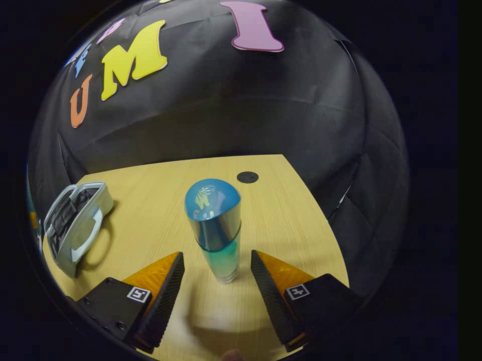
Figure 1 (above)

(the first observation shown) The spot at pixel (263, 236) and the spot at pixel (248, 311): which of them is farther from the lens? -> The spot at pixel (263, 236).
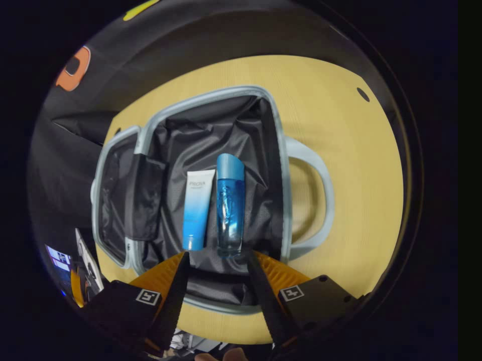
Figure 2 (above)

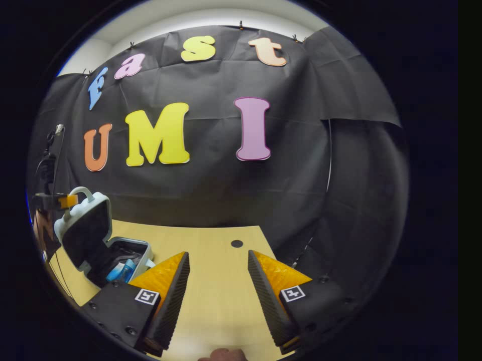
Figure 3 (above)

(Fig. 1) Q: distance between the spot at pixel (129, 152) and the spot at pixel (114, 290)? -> 0.707 m.
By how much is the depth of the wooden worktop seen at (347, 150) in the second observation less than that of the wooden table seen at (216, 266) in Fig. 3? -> 0.299 m.
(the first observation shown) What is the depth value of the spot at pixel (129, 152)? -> 0.588 m.
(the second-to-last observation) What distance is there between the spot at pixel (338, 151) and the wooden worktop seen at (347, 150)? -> 0.021 m.
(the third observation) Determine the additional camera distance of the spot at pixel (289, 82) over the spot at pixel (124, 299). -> 0.677 m.
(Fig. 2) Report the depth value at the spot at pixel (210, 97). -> 0.246 m.
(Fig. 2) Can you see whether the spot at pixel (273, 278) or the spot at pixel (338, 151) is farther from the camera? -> The spot at pixel (338, 151).
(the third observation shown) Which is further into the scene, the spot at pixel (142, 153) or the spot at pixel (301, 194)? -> The spot at pixel (301, 194).
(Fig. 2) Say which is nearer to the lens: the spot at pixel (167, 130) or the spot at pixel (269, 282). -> The spot at pixel (269, 282).
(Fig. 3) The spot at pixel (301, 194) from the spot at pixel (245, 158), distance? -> 0.384 m.
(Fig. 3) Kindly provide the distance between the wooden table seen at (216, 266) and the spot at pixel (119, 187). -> 0.695 m.
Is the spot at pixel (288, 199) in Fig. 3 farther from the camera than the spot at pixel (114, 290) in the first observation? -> Yes.
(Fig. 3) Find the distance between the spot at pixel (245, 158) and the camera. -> 0.770 m.
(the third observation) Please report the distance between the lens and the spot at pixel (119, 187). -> 0.728 m.
